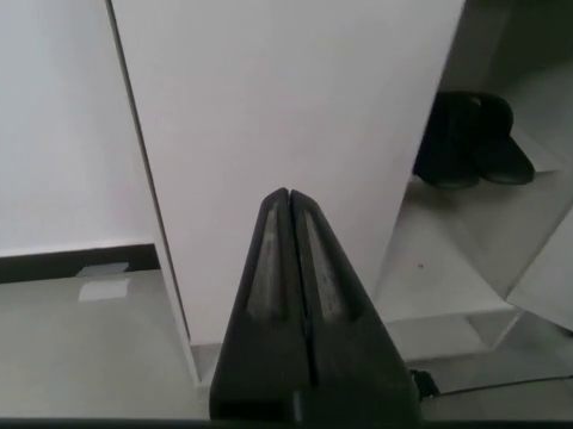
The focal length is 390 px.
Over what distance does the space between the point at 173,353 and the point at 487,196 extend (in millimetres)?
642

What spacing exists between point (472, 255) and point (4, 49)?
829 millimetres

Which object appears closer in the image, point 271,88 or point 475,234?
point 271,88

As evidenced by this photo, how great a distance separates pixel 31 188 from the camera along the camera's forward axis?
65.8cm

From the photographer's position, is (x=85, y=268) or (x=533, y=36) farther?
(x=85, y=268)

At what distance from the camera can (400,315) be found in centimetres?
66.3

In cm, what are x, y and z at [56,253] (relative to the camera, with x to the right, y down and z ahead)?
(-47.6, 8.0, 76.1)

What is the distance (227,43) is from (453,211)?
63.1cm

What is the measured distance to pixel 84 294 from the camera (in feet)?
2.531

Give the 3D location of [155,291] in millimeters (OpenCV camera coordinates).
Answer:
(-276, 162, 792)

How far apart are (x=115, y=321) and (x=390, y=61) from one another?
67.4 centimetres

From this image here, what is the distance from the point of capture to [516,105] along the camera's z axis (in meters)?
0.632

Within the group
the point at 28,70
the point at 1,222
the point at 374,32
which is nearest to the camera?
the point at 374,32

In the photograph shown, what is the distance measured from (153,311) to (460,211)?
650 mm

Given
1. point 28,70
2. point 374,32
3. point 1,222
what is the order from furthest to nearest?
point 1,222 > point 28,70 > point 374,32

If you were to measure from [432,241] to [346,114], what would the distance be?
44.2cm

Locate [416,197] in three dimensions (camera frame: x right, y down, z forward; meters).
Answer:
(0.272, -0.036, 0.841)

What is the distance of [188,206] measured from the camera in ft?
1.484

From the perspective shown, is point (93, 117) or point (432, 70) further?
point (93, 117)

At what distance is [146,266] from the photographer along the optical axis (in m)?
0.821

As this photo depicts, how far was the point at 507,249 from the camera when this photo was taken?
66.7 centimetres

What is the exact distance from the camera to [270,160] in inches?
17.31

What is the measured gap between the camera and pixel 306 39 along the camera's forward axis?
0.349 metres
